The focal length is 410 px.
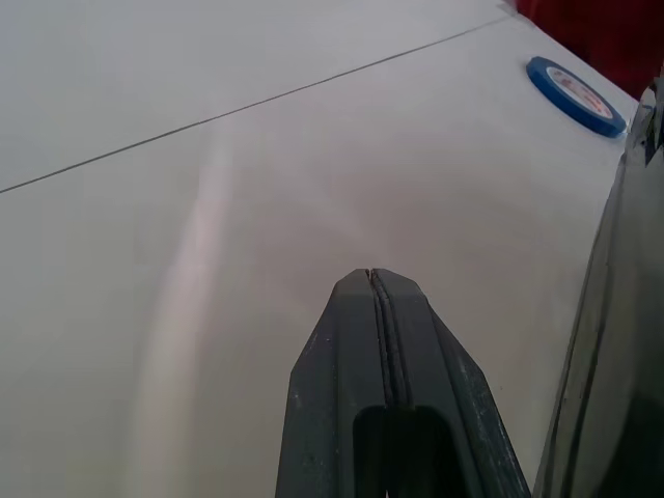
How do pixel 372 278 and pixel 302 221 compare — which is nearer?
pixel 372 278

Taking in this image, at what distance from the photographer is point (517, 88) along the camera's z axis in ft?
1.143

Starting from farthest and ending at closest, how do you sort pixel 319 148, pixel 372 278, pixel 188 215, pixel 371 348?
pixel 319 148 > pixel 188 215 > pixel 372 278 > pixel 371 348

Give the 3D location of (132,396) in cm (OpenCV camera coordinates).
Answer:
(-4.5, 3.3, 9.2)

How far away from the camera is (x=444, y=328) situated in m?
0.074

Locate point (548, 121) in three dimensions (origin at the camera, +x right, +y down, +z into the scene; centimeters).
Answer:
(17.6, -10.5, 32.9)

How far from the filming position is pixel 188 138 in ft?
0.487

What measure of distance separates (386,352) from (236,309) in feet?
0.205

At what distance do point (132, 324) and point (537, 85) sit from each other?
0.401 m

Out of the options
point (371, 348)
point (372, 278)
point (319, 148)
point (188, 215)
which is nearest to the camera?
point (371, 348)

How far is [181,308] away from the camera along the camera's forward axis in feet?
0.358

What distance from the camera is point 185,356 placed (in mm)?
102

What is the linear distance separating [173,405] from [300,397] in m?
0.048

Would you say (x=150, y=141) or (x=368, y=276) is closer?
(x=368, y=276)

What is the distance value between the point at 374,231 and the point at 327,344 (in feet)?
0.312

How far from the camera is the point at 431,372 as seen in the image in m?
0.062

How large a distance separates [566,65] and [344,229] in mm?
476

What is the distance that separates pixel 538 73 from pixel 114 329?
409 mm

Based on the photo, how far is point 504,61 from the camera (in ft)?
1.265

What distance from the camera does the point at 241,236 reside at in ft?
0.433

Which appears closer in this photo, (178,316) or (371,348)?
(371,348)

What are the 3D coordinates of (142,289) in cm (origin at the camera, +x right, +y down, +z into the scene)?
(-5.0, 1.0, 10.8)

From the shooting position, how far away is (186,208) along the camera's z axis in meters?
0.130
